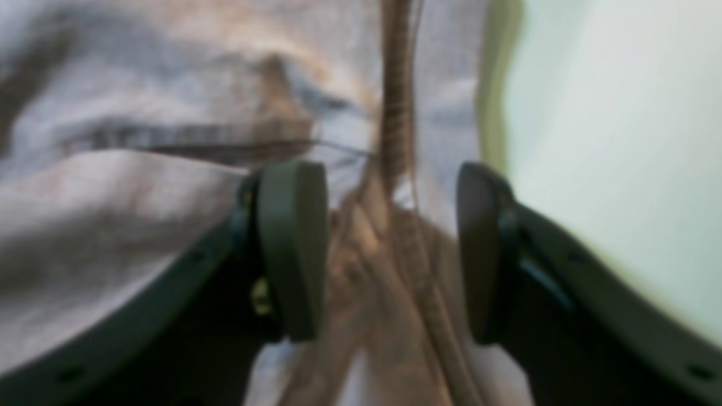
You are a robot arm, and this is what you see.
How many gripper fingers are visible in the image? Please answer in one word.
Two
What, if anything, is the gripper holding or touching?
Greyish-brown fabric
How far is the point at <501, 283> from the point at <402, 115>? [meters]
0.076 m
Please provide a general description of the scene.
A close-up view shows a crumpled, greyish-brown piece of fabric with folds and seam-like ridges, lying on a pale, smooth surface. Two dark gripper fingers extend into the view from the lower edge, on either side of a fold in the fabric. The pale surface is visible on the right side of the image.
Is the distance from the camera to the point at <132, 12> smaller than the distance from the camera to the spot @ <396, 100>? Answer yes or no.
Yes
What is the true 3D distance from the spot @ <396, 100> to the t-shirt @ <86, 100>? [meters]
0.091 m or so.
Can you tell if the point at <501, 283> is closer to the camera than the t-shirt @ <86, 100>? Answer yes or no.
Yes
